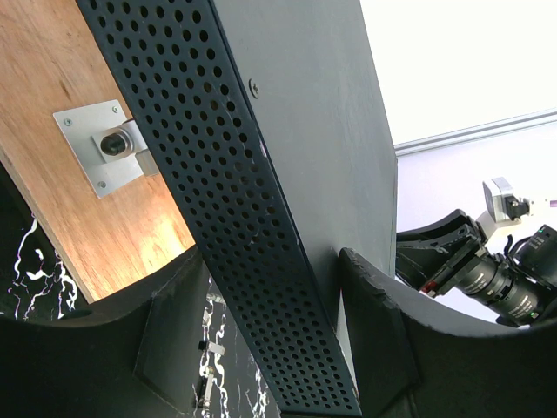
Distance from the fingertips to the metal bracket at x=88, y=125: 0.351 meters.
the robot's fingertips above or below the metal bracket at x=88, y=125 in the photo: Below.
